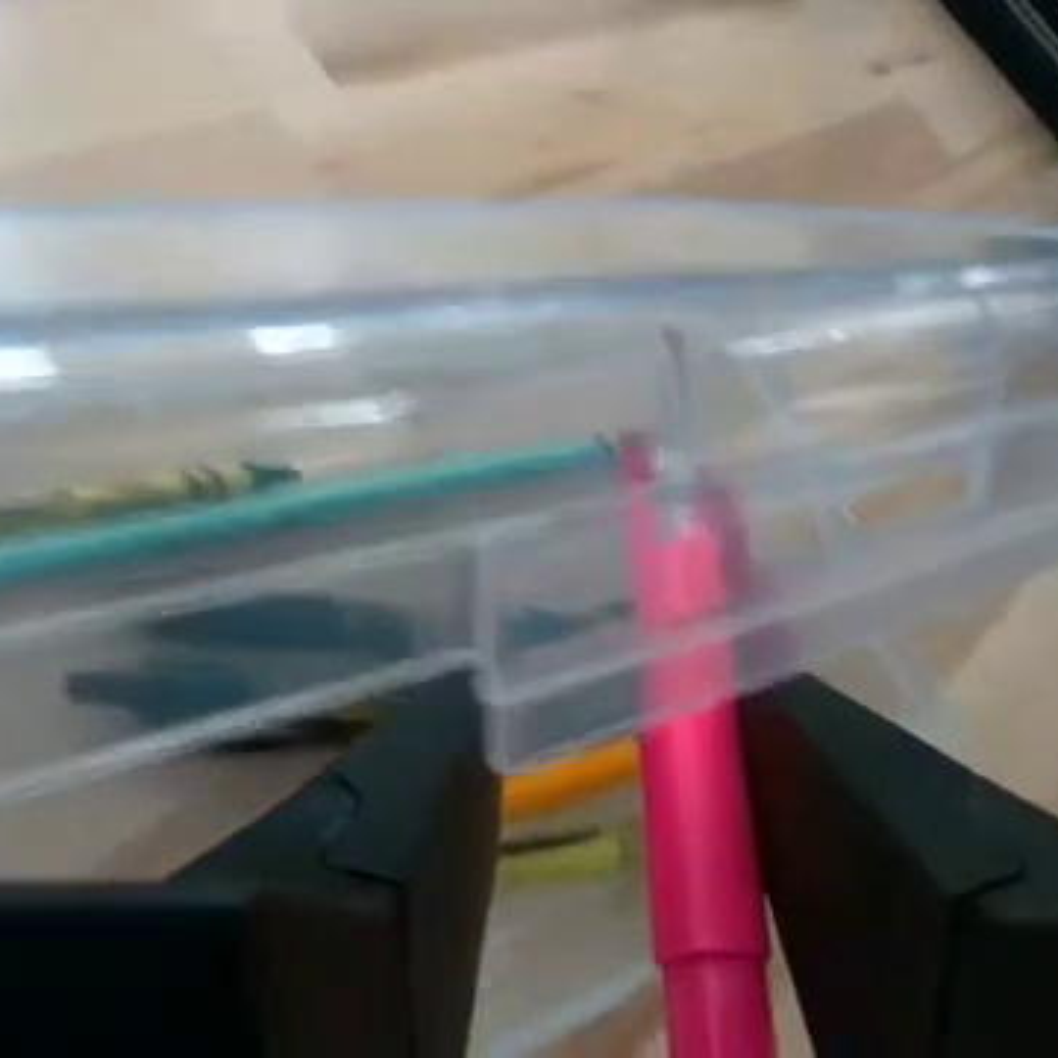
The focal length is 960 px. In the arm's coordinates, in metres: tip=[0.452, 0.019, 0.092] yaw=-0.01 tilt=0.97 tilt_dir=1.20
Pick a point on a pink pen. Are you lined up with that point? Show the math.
Pink pen: pixel (686, 706)
Where the gripper would land, going straight down: (632, 702)
Offset right in the image: about -0.006 m (measured in the arm's xy plane; from this camera angle, the point appears right of the landing spot)
Offset up in the image: about -0.008 m
Image right, in the arm's axes = (cos(yaw), sin(yaw)) = (cos(-0.01), sin(-0.01)) = (1.000, -0.010)
Image up, in the arm's axes = (-sin(yaw), cos(yaw)) = (0.010, 1.000)
Move = offset right * image right + offset up * image up = -0.006 * (1.000, -0.010) + (-0.008) * (0.010, 1.000) = (-0.006, -0.008) m
Target = tip + move = (0.452, 0.019) + (-0.006, -0.008) = (0.446, 0.011) m
Length of the move = sqrt((-0.006)^2 + (-0.008)^2) = 0.010 m
Lined up (within 0.02 m)? 0.010 < 0.02, so yes
